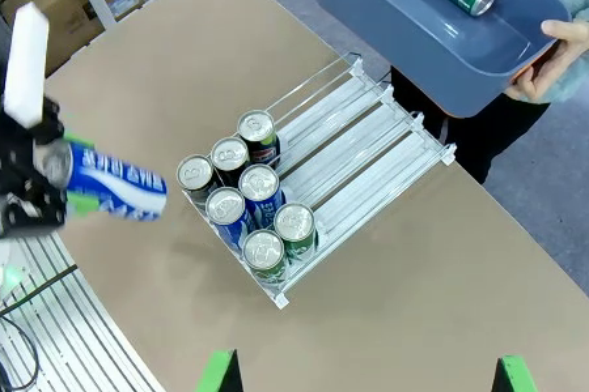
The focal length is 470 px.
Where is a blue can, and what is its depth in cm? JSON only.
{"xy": [227, 212], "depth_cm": 58.2}
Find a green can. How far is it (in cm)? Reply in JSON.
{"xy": [295, 225], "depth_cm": 58.5}
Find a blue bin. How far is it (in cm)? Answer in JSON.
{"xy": [460, 81], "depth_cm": 50.4}
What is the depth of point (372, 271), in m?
0.717
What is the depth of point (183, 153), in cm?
75.6
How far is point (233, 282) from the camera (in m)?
0.699
